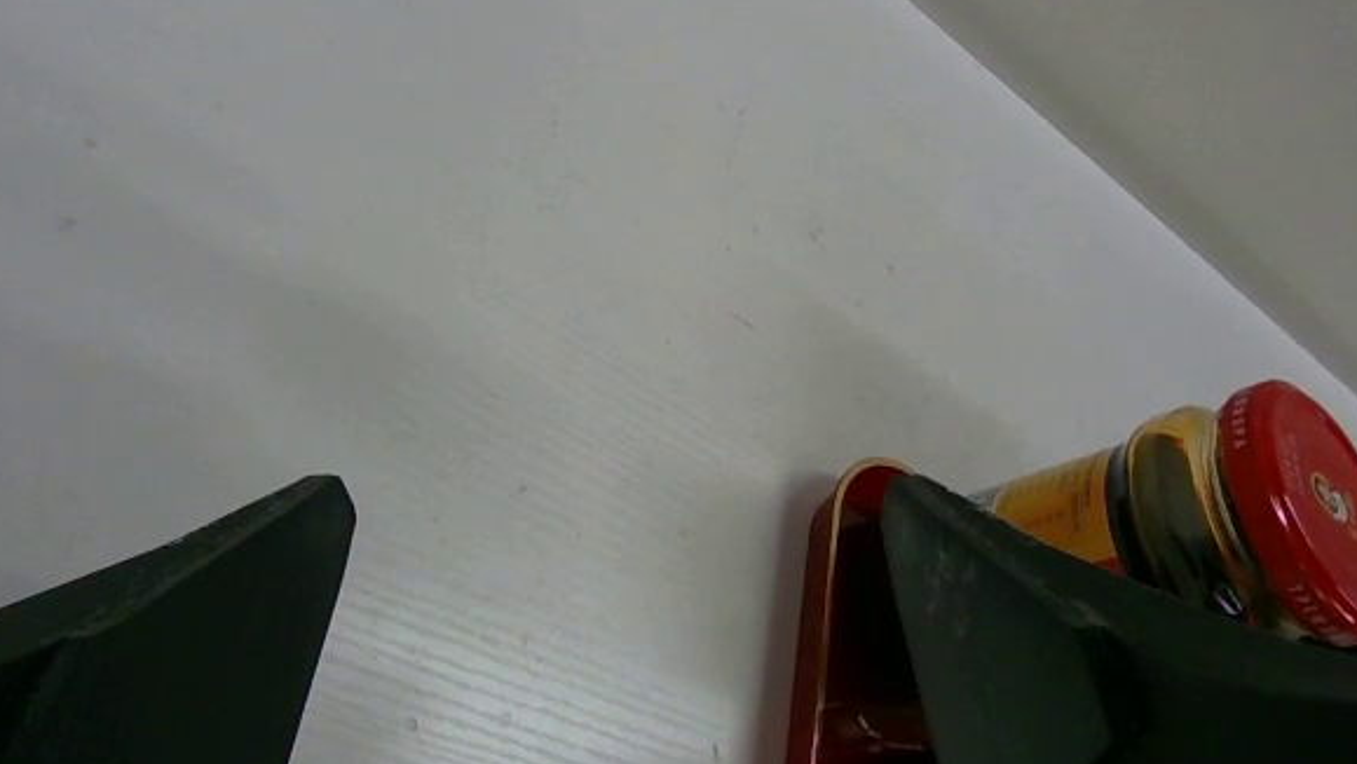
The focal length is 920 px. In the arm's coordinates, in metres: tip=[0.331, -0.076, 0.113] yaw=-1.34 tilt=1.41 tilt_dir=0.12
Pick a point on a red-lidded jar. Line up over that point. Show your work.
Red-lidded jar: at (1245, 509)
Going straight down, the gripper lands at: (391, 625)
Gap right in the image ≈ 0.150 m
Gap up in the image ≈ 0.019 m
Image right, in the arm's axes = (cos(yaw), sin(yaw)) = (cos(-1.34), sin(-1.34)) = (0.229, -0.973)
Image up, in the arm's axes = (-sin(yaw), cos(yaw)) = (0.973, 0.229)
Move = gap right · image right + gap up · image up = 0.150 · (0.229, -0.973) + 0.019 · (0.973, 0.229) = (0.053, -0.142) m
New position = tip + move = (0.331, -0.076) + (0.053, -0.142) = (0.384, -0.218) m
Distance to move = √(0.053² + (-0.142)²) = 0.152 m
Lined up before the move (within 0.02 m)? 0.152 ≥ 0.02, so no
